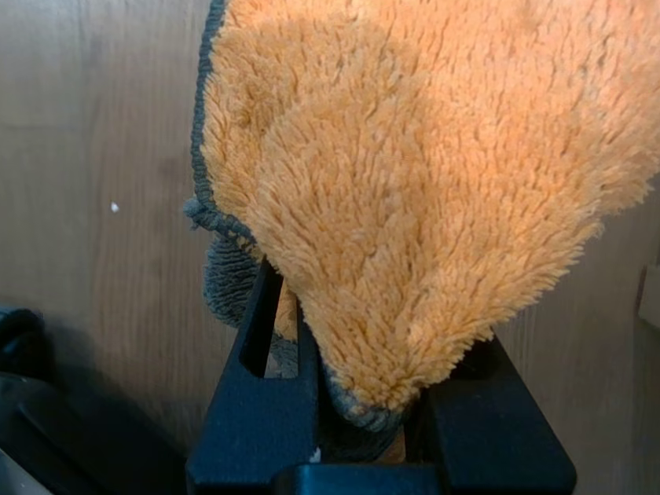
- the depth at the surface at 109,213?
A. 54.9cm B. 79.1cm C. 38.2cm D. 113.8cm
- A. 54.9cm
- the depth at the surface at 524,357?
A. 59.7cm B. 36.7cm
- A. 59.7cm
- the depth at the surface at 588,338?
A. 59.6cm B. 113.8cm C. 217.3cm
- A. 59.6cm
